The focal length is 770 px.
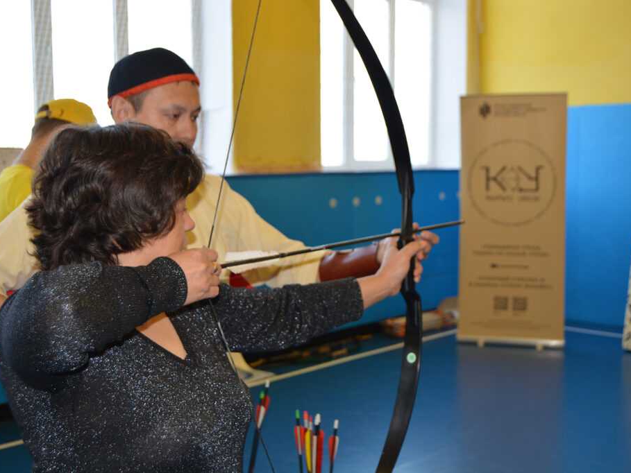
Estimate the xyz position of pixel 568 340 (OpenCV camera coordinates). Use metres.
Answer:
(1.48, 0.61, 4.50)

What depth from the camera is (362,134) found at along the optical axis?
17.4 feet

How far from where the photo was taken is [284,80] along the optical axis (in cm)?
432

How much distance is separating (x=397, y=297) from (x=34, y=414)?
401 centimetres

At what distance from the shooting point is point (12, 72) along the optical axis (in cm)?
332

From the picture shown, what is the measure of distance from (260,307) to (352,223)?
331cm

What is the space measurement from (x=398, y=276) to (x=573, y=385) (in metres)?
2.47

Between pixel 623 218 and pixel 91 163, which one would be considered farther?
pixel 623 218

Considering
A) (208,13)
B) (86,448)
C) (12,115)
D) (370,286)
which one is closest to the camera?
(86,448)

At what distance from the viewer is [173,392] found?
38.2 inches

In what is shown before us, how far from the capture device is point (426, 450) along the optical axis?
272 centimetres

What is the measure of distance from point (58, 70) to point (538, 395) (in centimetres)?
259

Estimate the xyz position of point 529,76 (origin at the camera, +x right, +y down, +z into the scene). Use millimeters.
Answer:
(1505, -1123, 5400)

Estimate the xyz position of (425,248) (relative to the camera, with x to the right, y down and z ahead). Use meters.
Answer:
(0.21, 0.02, 1.44)

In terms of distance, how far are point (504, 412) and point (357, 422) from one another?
0.62m

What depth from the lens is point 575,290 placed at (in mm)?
5095

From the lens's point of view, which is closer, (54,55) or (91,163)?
(91,163)

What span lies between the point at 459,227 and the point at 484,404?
5.40 feet

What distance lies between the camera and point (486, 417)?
3078 millimetres

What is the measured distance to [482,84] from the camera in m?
5.79

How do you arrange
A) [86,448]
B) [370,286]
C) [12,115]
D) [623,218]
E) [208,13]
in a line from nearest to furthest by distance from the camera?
[86,448] < [370,286] < [12,115] < [208,13] < [623,218]

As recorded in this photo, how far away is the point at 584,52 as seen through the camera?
200 inches

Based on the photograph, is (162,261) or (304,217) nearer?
(162,261)
